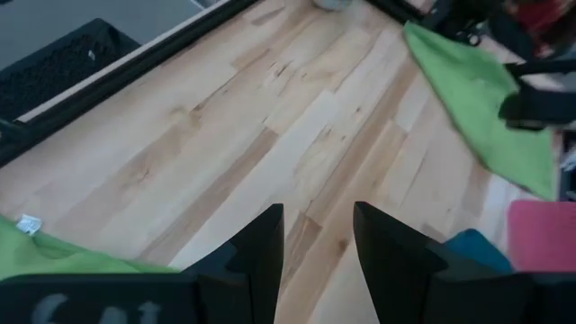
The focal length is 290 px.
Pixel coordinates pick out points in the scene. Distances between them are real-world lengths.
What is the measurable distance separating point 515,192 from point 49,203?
0.742 meters

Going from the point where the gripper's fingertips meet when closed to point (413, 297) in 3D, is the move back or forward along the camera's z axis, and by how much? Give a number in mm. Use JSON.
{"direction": "back", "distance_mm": 46}

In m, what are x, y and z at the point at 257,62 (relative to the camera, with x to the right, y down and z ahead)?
(-0.059, -0.184, 0.524)

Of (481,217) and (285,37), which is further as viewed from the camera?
(285,37)

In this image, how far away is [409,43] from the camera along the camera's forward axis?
0.661m

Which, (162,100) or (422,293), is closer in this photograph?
(422,293)

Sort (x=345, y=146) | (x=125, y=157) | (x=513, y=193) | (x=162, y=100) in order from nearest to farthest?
(x=125, y=157) → (x=162, y=100) → (x=345, y=146) → (x=513, y=193)

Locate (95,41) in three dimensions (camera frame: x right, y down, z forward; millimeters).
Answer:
(-517, -326, 765)

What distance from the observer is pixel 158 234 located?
35.4 cm

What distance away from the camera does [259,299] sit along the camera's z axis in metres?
0.065

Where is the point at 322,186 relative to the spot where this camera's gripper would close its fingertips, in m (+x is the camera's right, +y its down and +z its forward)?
(0.038, 0.014, 0.336)

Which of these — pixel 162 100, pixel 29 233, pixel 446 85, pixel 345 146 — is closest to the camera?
pixel 29 233

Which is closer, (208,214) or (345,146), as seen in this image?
(208,214)

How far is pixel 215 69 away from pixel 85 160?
0.240 meters

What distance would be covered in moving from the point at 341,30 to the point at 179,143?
43.5 cm

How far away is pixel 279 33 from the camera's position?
0.574 metres

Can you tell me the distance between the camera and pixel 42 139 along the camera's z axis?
1.198 ft

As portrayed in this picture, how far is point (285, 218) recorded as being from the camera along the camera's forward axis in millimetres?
407

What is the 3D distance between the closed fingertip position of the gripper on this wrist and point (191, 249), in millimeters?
293

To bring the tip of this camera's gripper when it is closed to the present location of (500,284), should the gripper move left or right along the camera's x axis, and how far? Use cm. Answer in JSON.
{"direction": "right", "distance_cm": 1.9}

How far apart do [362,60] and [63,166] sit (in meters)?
0.543

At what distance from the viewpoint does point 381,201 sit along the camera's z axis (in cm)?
46.2

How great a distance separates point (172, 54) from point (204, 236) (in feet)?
1.009

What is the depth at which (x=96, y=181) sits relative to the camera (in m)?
0.362

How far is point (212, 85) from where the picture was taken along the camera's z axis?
47.4 centimetres

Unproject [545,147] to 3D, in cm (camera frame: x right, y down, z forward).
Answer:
(54.0, -3.7, 61.0)

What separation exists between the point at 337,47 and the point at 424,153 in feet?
0.907
